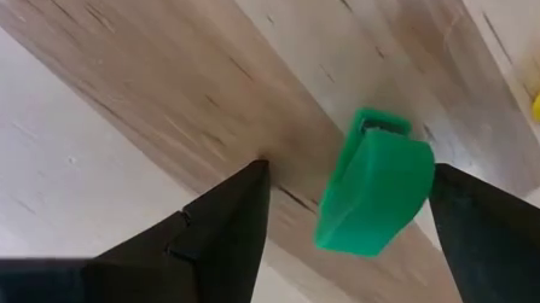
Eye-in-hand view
Measured end to end, the green stapler remover is approximately 3.7 centimeters.
Along the camera's viewing axis, the green stapler remover is 8.8 centimeters out.
distance from the green stapler remover located at [373, 196] to the desk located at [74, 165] is roughly 7.6 centimeters
